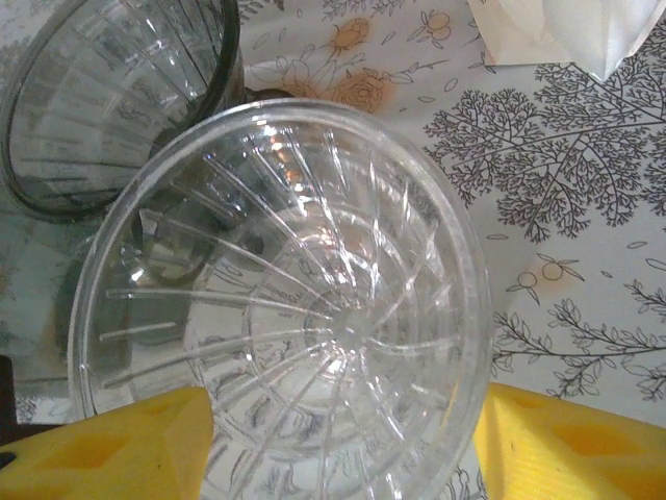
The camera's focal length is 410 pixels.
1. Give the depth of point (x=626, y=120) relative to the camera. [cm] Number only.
15.3
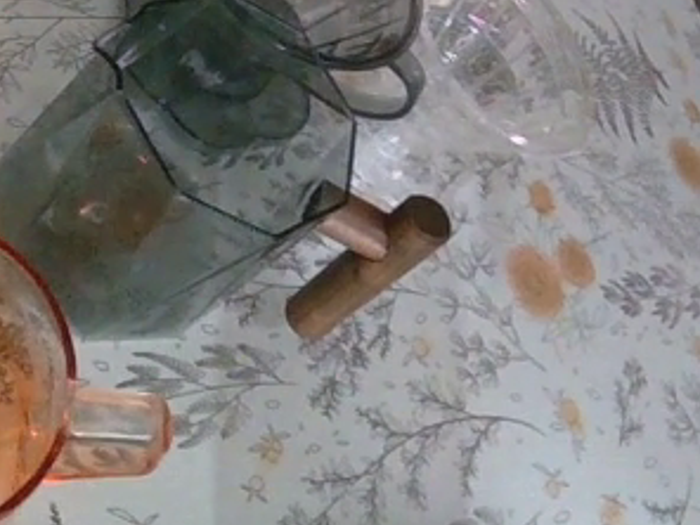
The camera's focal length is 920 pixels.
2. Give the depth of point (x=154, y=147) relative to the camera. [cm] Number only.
24.1
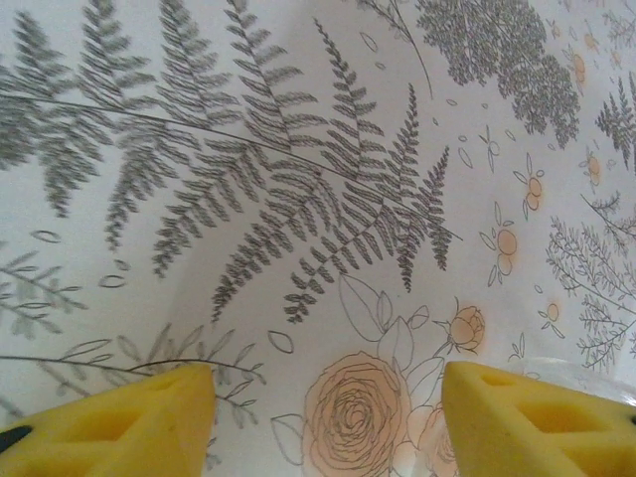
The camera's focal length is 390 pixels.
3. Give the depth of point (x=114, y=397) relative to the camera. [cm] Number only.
7.4
